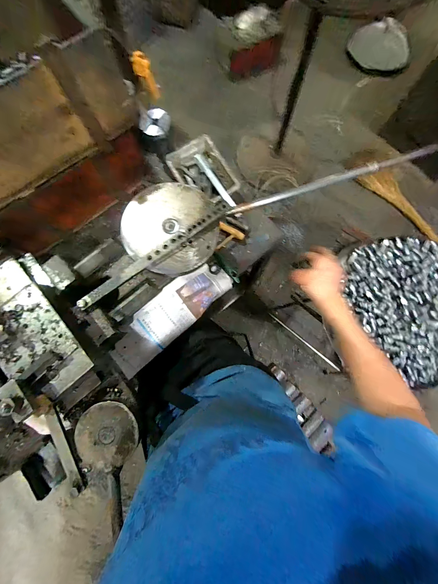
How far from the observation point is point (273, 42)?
1.518m

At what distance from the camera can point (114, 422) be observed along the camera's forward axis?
0.391 metres

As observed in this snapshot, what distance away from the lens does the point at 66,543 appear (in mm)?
1100

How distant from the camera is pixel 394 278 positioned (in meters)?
0.623

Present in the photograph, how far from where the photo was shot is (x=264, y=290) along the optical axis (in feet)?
4.226

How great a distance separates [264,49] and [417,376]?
6.533 ft

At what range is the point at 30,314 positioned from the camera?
397mm

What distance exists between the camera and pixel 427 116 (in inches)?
49.27

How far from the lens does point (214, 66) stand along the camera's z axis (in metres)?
1.749

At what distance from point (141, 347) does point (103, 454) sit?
0.217 m

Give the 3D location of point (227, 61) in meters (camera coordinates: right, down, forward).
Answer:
(0.056, -1.555, 1.662)

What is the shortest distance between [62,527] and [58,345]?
1.312 m

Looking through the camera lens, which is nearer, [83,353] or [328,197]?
[83,353]

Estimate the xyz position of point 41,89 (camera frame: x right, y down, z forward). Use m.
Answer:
(-0.262, -0.298, 0.363)

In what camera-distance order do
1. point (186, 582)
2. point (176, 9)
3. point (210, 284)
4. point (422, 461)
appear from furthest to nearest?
point (176, 9)
point (210, 284)
point (422, 461)
point (186, 582)

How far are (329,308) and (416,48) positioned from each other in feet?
6.689

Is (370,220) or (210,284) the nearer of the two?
(210,284)

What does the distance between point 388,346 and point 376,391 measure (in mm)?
274

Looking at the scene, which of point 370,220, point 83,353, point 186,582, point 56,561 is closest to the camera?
point 186,582

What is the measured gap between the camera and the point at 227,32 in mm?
1605

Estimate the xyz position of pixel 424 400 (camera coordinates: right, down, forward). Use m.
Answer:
(1.218, 0.639, 1.457)

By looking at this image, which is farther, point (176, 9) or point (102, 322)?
point (176, 9)

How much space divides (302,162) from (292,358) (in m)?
1.122
